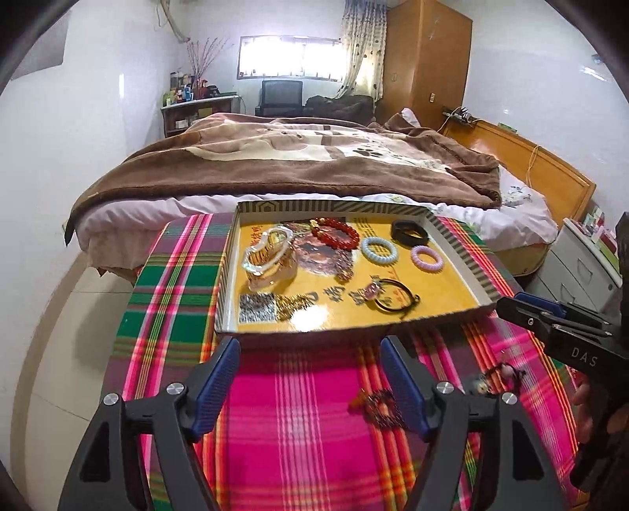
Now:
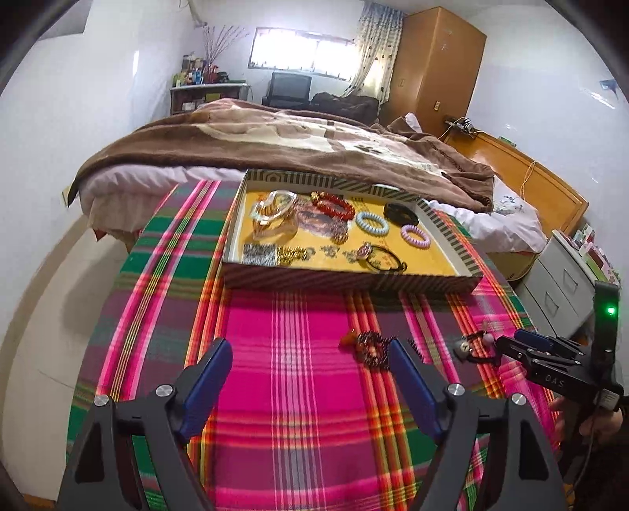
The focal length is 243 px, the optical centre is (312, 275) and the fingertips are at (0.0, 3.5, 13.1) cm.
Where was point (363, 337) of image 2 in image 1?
[374, 397]
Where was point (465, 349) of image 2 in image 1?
[483, 390]
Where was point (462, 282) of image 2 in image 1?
[481, 311]
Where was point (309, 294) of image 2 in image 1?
[314, 350]
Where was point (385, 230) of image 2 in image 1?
[393, 257]
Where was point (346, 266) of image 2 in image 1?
[353, 312]
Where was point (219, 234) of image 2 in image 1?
[213, 285]
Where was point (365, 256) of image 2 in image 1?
[374, 296]
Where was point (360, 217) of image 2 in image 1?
[365, 244]
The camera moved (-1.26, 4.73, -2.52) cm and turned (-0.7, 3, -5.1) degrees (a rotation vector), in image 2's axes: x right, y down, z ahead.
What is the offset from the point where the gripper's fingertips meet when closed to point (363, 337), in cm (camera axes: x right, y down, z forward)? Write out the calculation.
In image 1: (374, 397)
Lens distortion: too large to triangulate
Depth ≈ 20.5 cm
Right of the camera ≈ 4.5 cm
Down from the camera ≈ 5.5 cm
From the fingertips = (right, down, depth) − fingertips = (4.5, 5.5, 20.5) − (0.0, 3.5, 13.1) = (4.5, 2.0, 7.4) cm
If I closed now, would that point be between the fingertips? no
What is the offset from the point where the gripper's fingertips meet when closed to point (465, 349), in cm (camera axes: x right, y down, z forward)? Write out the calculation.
In image 1: (483, 390)
Lens distortion: too large to triangulate
Depth ≈ 20.9 cm
Right of the camera ≈ 16.2 cm
Down from the camera ≈ 7.8 cm
From the fingertips = (right, down, depth) − fingertips = (16.2, 7.8, 20.9) − (0.0, 3.5, 13.1) = (16.2, 4.3, 7.8) cm
If I closed now, would that point be between the fingertips? no
